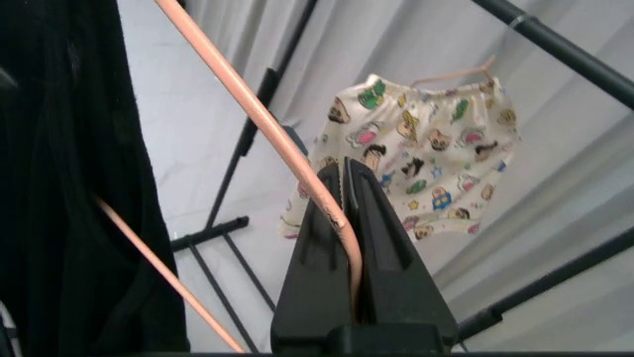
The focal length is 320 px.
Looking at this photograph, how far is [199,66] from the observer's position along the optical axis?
2.02 m

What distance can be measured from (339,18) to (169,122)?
967 millimetres

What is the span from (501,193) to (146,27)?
7.413 feet

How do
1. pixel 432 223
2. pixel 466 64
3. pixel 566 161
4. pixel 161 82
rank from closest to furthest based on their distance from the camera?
pixel 432 223 → pixel 566 161 → pixel 466 64 → pixel 161 82

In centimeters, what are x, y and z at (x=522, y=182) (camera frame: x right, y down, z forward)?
(70.1, 1.7, 106.8)

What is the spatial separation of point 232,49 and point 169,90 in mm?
464

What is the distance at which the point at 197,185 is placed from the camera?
138.6 centimetres

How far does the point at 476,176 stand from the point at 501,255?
0.65 m

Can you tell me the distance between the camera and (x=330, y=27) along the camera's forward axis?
1.57m

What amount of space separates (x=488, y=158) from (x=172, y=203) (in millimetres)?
1116

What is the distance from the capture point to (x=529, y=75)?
103.2 cm

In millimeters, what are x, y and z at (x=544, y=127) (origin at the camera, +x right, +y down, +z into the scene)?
(736, -162, 1012)

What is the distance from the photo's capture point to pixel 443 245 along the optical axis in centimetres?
133.5

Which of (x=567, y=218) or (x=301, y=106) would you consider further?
(x=301, y=106)

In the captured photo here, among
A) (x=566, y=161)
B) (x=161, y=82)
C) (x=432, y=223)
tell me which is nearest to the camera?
(x=432, y=223)

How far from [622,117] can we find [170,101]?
1.82 meters

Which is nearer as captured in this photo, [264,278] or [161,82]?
[264,278]

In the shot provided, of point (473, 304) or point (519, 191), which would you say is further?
point (473, 304)

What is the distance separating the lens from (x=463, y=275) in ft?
4.23

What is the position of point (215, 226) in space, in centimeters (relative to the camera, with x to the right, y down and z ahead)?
(-38.7, 18.9, 124.5)

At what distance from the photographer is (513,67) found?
1.06m

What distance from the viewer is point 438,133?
0.58 metres

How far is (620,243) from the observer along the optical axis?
1.465 ft
